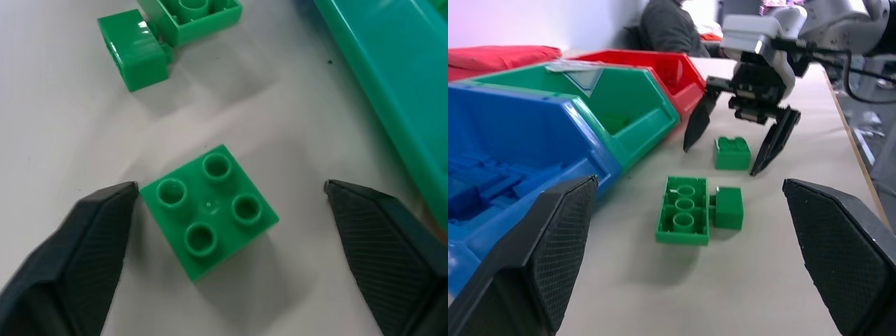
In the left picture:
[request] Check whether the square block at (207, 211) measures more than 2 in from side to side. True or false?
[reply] false
